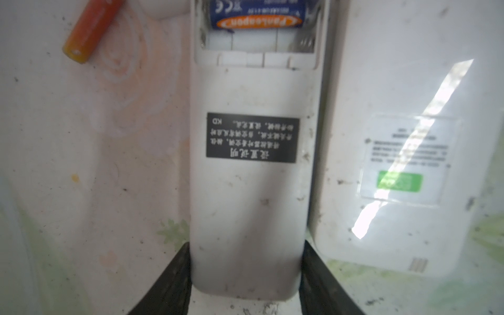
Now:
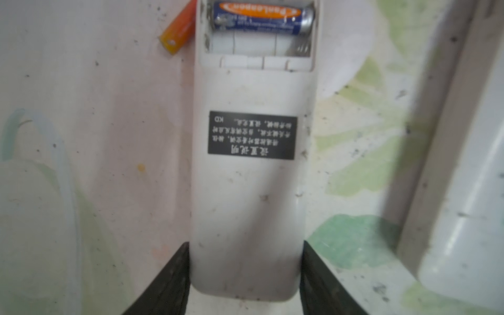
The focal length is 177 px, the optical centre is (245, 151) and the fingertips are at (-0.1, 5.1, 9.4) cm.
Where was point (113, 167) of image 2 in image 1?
[49, 180]
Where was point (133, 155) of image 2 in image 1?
[65, 166]
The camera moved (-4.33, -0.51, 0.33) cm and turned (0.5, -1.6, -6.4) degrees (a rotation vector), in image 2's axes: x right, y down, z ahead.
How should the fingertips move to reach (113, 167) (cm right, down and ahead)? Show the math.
Same point in image 1: (49, 180)
Lens distortion: small
Without the rotation = (49, 180) rotated by (-0.5, 1.6, 6.4) degrees = (57, 160)
Parallax in x = 57 − 113 = -56 px
Pixels from centre = 57 − 245 = -188 px
Depth = (focal length × move right − pixels from centre × move ahead) / parallax = (177 × (-4.33) − (-188) × 0.33) / (-56) = (-766.41 − (-62.04)) / (-56) = -704.37 / (-56) = 12.6 cm
Right of the camera = (x − centre x) × depth / focal length = (113 − 245) × 12.6 / 177 = -9.4 cm
Down from the camera = (y − centre y) × depth / focal length = (167 − 151) × 12.6 / 177 = 1.1 cm
From the fingertips = (right, down, depth) − fingertips = (-9.4, 1.1, 12.6) − (-0.1, 5.1, 9.4) = (-9.3, -4.0, 3.2) cm
If I closed now, would that point be between the fingertips? no
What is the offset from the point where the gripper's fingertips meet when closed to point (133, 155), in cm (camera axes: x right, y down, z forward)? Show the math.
Same point in image 1: (65, 166)
Lens distortion: small
Without the rotation = (65, 166) rotated by (-0.5, 1.6, 6.4) degrees = (74, 148)
Parallax in x = 74 − 133 = -59 px
Pixels from centre = 74 − 245 = -171 px
Depth = (focal length × move right − pixels from centre × move ahead) / parallax = (177 × (-4.33) − (-171) × 0.33) / (-59) = (-766.41 − (-56.43)) / (-59) = -709.98 / (-59) = 12.0 cm
Right of the camera = (x − centre x) × depth / focal length = (133 − 245) × 12.0 / 177 = -7.6 cm
Down from the camera = (y − centre y) × depth / focal length = (155 − 151) × 12.0 / 177 = 0.3 cm
From the fingertips = (right, down, depth) − fingertips = (-7.6, 0.3, 12.0) − (-0.1, 5.1, 9.4) = (-7.5, -4.8, 2.6) cm
If I closed now, would that point be between the fingertips? no
